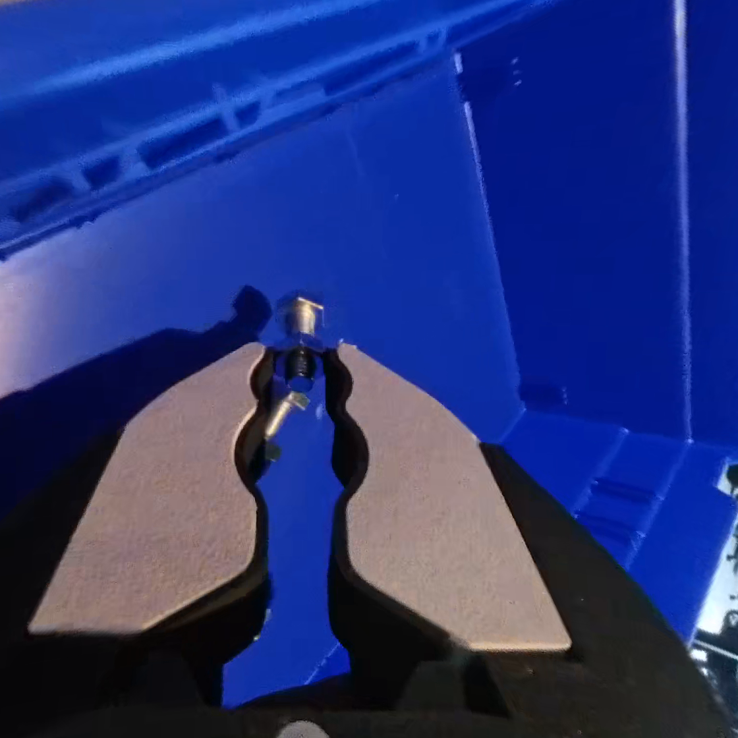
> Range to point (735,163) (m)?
0.206 m
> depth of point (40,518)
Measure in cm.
7.0 cm
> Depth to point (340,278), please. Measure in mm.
195 mm
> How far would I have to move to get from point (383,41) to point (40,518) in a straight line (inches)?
3.5 in
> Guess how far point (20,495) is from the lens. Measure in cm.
11.9 cm
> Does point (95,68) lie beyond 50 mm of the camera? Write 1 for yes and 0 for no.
0
